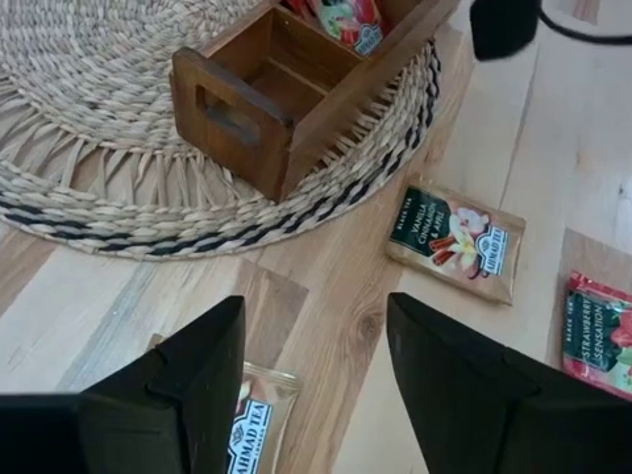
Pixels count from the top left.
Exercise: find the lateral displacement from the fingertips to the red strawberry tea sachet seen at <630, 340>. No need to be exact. right by 18 cm
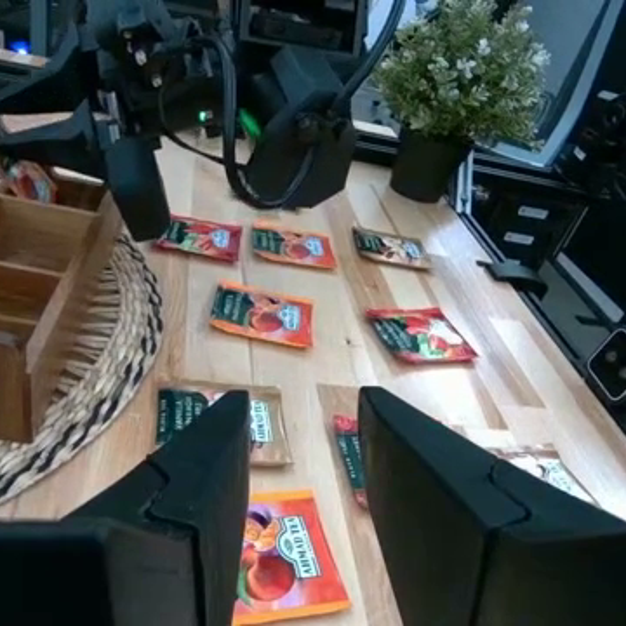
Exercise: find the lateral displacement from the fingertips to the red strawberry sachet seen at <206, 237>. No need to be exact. left by 6 cm
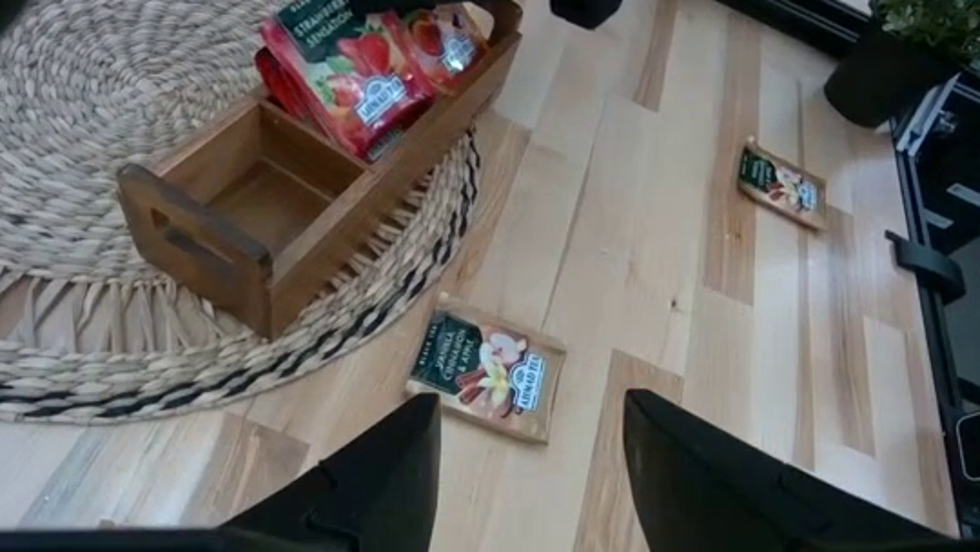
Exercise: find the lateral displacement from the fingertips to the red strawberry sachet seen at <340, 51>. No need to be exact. left by 8 cm
